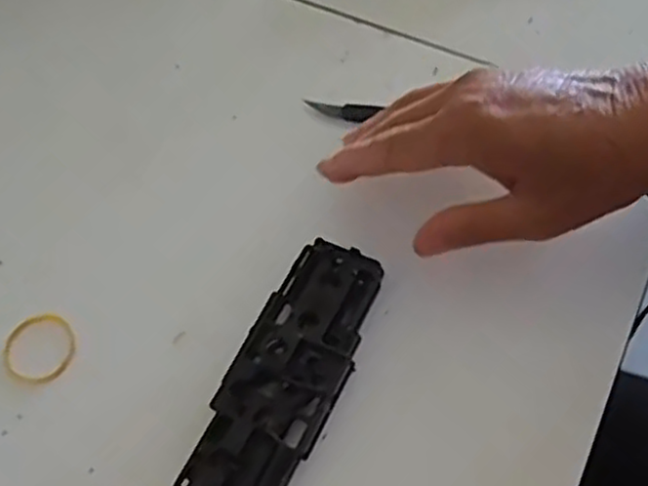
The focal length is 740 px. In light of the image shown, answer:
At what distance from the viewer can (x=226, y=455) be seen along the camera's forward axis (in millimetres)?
304

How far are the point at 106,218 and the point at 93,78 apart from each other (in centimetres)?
8.3

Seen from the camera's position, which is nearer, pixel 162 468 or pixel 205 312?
pixel 162 468

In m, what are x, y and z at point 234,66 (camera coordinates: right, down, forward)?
(-0.048, -0.099, 0.436)

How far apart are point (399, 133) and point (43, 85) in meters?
0.228

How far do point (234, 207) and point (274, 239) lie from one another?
0.028 meters

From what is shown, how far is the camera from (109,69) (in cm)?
43.8

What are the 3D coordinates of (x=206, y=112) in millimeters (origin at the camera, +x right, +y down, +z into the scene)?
(-63, -72, 434)

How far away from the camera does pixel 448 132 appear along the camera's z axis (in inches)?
11.23

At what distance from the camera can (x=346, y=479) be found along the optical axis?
0.390 meters

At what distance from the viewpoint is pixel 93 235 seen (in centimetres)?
40.2

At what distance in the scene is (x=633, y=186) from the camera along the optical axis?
0.935 feet

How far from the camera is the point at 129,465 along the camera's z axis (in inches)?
13.31

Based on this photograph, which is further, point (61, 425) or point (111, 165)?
point (111, 165)

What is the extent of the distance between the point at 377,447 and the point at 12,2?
0.333m

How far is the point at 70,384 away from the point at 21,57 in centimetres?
20.1

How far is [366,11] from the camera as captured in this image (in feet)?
1.457

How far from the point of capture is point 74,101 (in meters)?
0.432

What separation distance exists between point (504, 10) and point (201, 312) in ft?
0.808

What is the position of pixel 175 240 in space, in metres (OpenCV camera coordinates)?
(-0.078, -0.001, 0.417)
